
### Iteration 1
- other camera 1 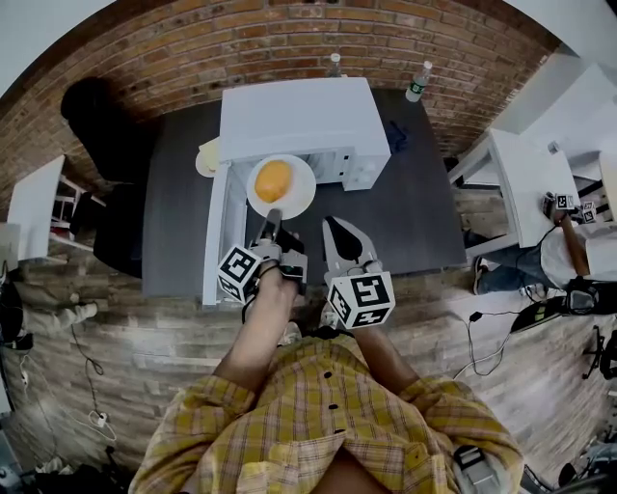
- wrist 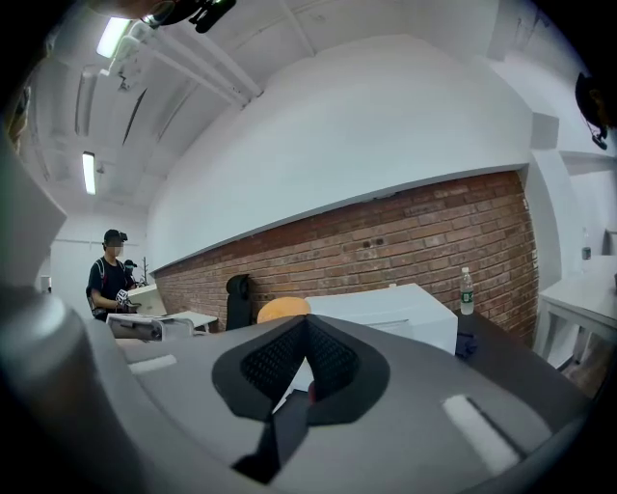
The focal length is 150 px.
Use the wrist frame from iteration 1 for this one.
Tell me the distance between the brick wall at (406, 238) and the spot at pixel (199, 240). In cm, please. My estimate is 164.9 centimetres.
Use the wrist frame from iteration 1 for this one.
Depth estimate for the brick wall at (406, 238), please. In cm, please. 66.5 centimetres, roughly.

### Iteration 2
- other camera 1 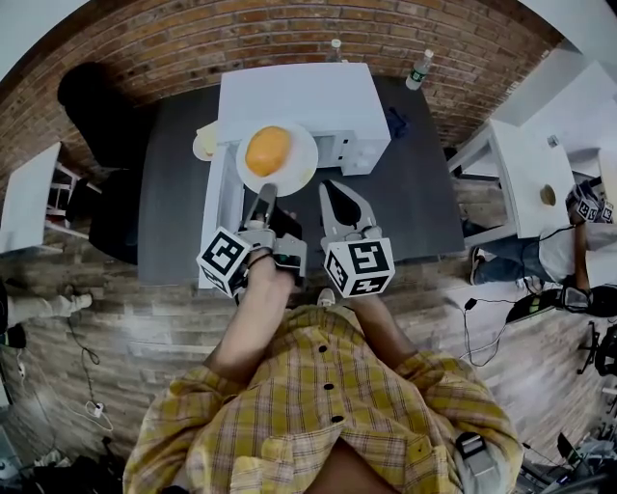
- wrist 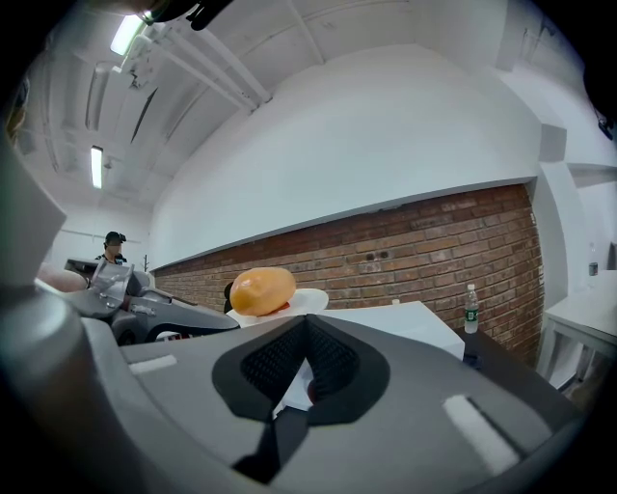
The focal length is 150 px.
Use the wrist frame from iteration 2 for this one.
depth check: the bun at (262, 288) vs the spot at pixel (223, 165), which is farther I think the spot at pixel (223, 165).
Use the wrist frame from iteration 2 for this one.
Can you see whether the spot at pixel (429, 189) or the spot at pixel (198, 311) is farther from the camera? The spot at pixel (429, 189).
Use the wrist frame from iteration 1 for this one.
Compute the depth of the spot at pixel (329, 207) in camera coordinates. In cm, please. The spot at pixel (329, 207) sits about 74.5 centimetres away.
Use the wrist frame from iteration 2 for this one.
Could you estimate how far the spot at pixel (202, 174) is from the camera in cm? Somewhere near 139.2 centimetres.
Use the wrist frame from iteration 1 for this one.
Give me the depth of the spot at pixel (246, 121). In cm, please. Somewhere near 103.5 centimetres.
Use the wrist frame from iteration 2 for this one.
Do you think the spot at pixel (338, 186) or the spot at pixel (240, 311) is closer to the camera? Should be the spot at pixel (240, 311).
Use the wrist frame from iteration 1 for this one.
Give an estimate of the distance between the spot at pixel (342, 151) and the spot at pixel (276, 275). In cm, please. They're about 86.8 centimetres apart.
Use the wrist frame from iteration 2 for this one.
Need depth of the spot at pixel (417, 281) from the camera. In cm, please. About 60.3 centimetres from the camera.
